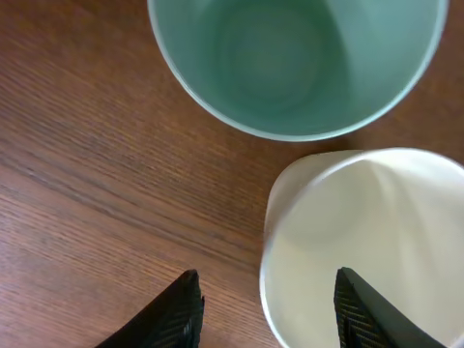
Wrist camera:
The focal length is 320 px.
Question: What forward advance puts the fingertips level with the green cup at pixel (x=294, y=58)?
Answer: 10.4 centimeters.

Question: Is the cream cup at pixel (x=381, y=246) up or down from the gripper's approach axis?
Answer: Down.

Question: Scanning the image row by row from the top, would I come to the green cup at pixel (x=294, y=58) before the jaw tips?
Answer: Yes.

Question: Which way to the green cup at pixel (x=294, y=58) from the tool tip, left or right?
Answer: Right.

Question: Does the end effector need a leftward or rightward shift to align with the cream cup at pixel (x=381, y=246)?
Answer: Right.

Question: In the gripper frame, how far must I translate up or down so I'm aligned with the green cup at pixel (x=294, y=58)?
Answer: Up: 5.5 centimeters.

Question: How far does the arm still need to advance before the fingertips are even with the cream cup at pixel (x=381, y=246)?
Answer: 6.5 centimeters.

